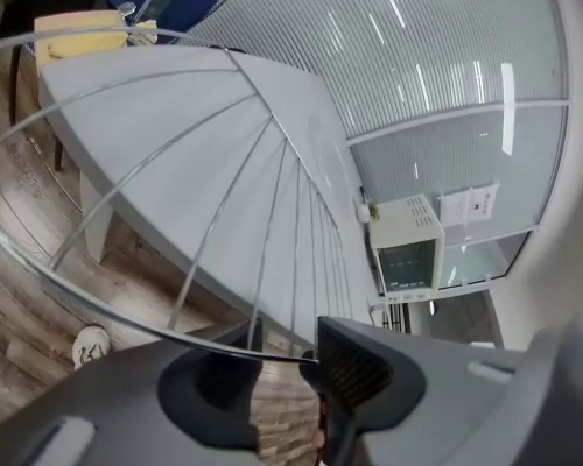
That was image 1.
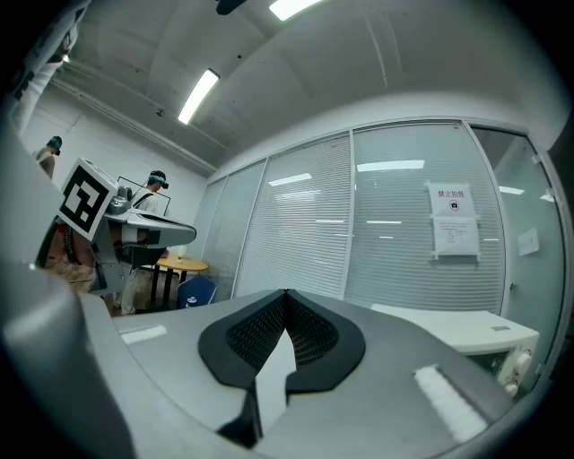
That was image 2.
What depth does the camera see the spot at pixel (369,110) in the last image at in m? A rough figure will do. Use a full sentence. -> The depth of the spot at pixel (369,110) in the last image is 1.00 meters.
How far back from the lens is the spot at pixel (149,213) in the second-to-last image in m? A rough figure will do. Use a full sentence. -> The z-distance from the camera to the spot at pixel (149,213) in the second-to-last image is 0.07 meters.
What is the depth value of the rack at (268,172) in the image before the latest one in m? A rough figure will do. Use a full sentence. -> The camera is separated from the rack at (268,172) in the image before the latest one by 0.17 meters.
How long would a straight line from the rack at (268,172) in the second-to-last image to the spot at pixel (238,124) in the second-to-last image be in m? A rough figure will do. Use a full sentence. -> The estimated distance from the spot at pixel (238,124) in the second-to-last image to the rack at (268,172) in the second-to-last image is 0.05 meters.
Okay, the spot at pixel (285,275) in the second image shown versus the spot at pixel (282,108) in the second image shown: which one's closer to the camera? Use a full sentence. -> The spot at pixel (285,275) in the second image shown and the spot at pixel (282,108) in the second image shown differ in depth, and the closer of them is the spot at pixel (285,275) in the second image shown.
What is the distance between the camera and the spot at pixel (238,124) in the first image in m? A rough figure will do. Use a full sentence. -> By my estimate, the spot at pixel (238,124) in the first image is 0.14 meters from the camera.
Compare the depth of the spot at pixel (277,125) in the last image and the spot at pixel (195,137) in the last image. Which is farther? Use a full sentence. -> Between the spot at pixel (277,125) in the last image and the spot at pixel (195,137) in the last image, the one lying at greater depth is the spot at pixel (195,137) in the last image.
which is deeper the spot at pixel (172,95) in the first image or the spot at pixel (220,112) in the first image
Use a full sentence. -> Of the spot at pixel (172,95) in the first image and the spot at pixel (220,112) in the first image, the camera is farther from the spot at pixel (220,112) in the first image.
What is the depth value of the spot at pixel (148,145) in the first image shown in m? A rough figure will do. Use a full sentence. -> The spot at pixel (148,145) in the first image shown appears at a camera distance of 0.07 meters.
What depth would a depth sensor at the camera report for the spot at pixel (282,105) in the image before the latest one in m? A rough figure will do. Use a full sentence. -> The spot at pixel (282,105) in the image before the latest one sits 0.22 meters from the camera.
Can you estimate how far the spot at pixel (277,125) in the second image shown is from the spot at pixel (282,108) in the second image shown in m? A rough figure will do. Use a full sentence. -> distance from the spot at pixel (282,108) in the second image shown to the spot at pixel (277,125) in the second image shown is roughly 0.51 meters
